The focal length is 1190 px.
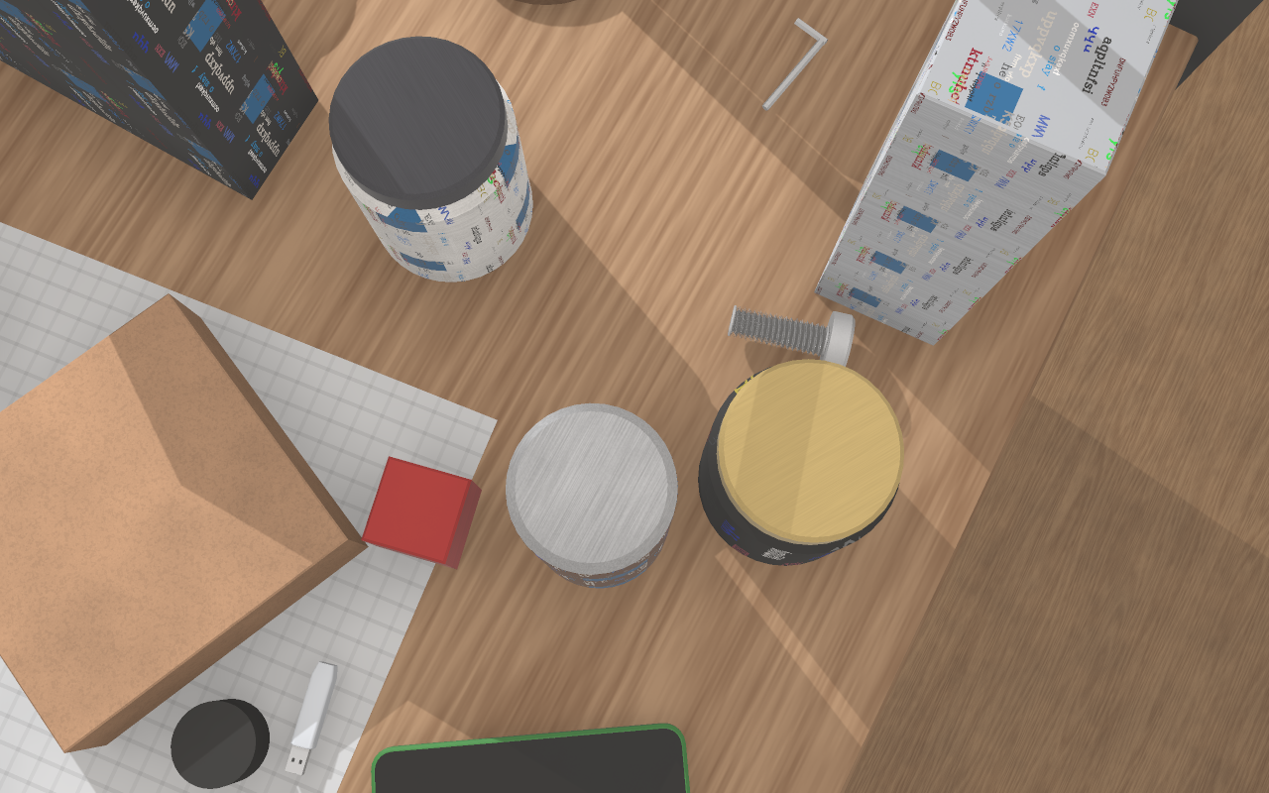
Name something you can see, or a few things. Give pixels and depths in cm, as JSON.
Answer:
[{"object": "box", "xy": [990, 153], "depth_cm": 39.3}, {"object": "jar", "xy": [432, 157], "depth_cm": 49.1}]

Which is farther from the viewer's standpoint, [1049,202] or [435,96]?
[435,96]

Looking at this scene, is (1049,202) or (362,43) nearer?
(1049,202)

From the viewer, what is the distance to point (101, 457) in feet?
1.75

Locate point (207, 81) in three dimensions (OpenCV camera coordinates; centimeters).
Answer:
(-18.4, -13.6, 51.3)

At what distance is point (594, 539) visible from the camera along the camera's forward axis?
448mm

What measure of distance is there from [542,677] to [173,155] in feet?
1.05

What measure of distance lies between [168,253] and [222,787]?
261mm

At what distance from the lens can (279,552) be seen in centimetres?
52.5

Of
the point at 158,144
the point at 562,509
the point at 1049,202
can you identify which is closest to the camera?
the point at 1049,202

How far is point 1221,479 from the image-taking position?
3.979 ft

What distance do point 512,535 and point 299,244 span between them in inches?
7.20

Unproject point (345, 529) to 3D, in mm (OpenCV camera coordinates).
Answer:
(-131, 60, 539)

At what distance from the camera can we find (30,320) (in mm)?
591

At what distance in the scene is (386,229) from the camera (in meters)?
0.53

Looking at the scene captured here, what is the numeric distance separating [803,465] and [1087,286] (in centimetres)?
88.9

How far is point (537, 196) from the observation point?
60.5 centimetres

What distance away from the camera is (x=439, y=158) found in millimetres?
491
